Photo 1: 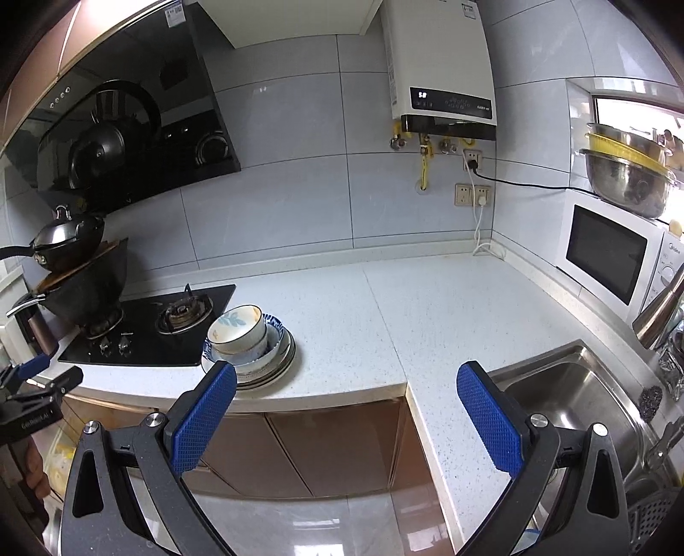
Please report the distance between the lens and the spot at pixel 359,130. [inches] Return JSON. {"result_in": 29.5}
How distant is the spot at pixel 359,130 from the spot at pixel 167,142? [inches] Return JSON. {"result_in": 24.8}
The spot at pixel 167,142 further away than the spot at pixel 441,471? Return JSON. {"result": true}
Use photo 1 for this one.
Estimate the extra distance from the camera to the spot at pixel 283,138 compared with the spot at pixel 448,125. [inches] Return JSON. {"result_in": 3.8}
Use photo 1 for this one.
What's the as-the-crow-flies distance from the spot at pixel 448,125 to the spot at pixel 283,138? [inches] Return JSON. {"result_in": 20.6}
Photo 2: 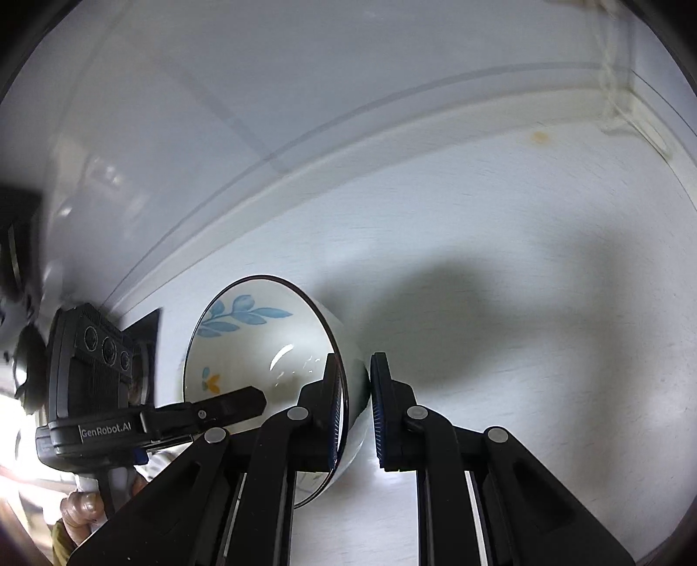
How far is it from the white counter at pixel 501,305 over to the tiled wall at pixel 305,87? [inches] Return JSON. {"result_in": 14.0}
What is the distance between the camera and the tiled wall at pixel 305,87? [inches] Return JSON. {"result_in": 10.8}
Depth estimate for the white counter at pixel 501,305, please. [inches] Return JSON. {"result_in": 9.3}
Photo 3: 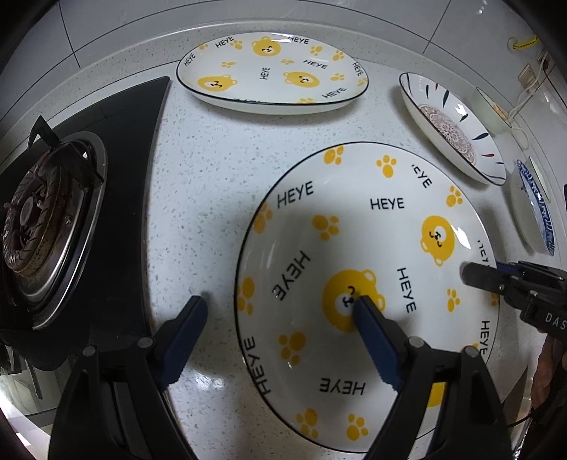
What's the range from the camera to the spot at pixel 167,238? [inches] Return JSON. {"result_in": 5.2}
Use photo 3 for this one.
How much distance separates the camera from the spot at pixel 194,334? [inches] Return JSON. {"result_in": 3.7}
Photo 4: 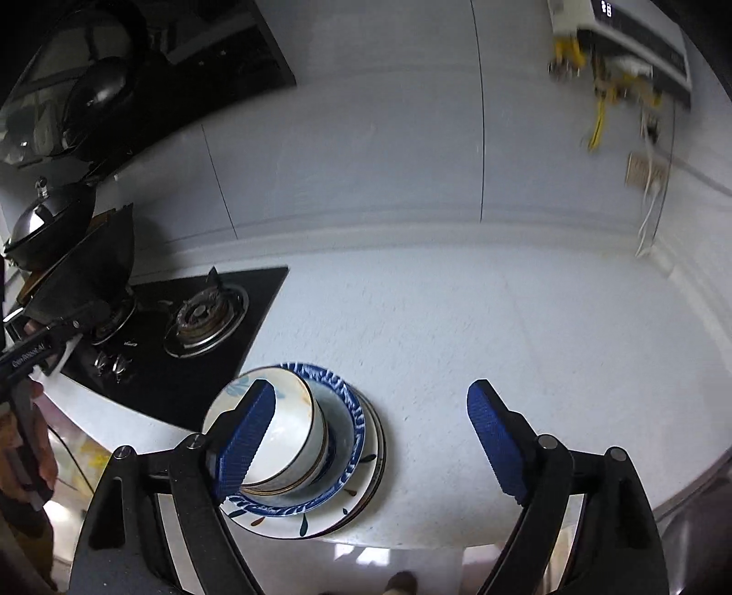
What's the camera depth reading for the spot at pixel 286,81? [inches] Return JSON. {"result_in": 14.7}
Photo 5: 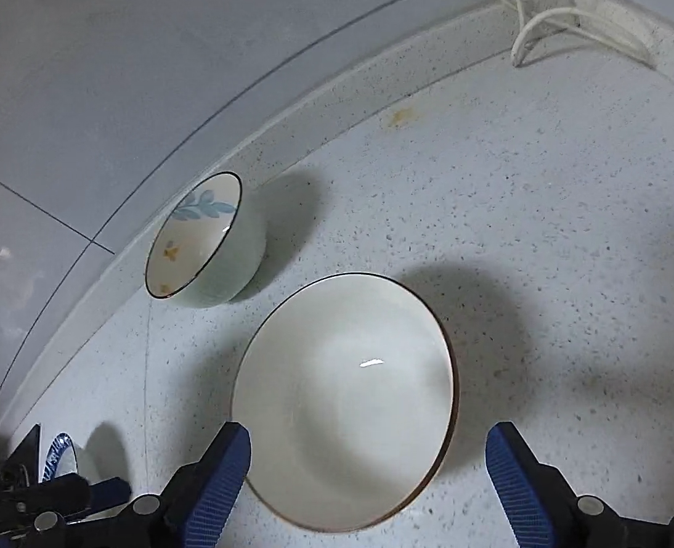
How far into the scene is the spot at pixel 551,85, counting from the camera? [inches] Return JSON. {"result_in": 10.9}
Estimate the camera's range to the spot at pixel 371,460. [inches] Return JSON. {"result_in": 7.7}
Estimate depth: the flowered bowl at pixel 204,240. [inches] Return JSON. {"result_in": 13.9}
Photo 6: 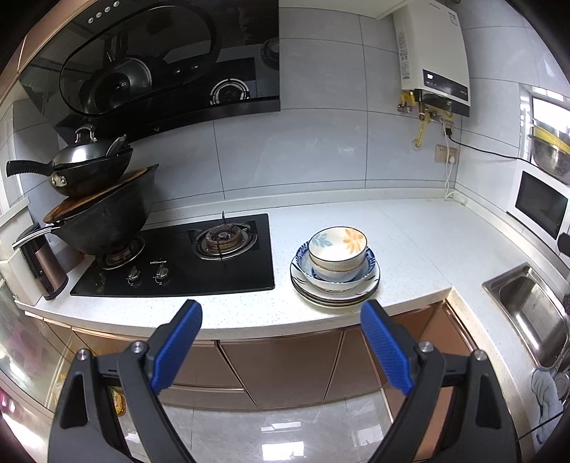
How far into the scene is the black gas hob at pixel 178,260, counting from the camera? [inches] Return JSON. {"result_in": 23.9}
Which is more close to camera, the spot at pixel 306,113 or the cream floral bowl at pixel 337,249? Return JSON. {"result": "cream floral bowl at pixel 337,249"}
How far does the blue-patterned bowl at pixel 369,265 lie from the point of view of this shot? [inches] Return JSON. {"result_in": 16.8}
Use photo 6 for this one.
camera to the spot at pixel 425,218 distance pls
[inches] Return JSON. {"result_in": 29.5}
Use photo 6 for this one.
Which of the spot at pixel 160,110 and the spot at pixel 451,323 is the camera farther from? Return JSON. {"result": "spot at pixel 160,110"}
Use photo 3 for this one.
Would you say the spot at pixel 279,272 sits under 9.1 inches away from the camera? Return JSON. {"result": true}
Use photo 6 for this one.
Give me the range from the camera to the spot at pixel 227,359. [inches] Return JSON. {"result_in": 19.4}
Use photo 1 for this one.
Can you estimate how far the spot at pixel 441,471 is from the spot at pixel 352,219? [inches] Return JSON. {"result_in": 31.5}
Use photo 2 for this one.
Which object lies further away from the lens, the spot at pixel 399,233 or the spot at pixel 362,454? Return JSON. {"result": "spot at pixel 399,233"}
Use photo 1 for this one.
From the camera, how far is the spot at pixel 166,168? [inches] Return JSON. {"result_in": 25.5}
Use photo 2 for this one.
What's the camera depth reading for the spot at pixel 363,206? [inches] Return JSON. {"result_in": 14.4}
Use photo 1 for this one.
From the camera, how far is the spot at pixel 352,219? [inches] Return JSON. {"result_in": 35.4}
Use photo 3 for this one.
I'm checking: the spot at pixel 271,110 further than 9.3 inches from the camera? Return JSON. {"result": false}
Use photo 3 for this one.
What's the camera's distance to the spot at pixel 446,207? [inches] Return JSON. {"result_in": 6.3}
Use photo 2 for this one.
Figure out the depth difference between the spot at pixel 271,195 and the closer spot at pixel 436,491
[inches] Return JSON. {"result_in": 13.4}
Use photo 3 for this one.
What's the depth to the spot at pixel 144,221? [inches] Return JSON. {"result_in": 5.3}
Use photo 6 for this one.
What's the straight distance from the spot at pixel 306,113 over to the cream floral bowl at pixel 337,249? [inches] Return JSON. {"result_in": 21.7}
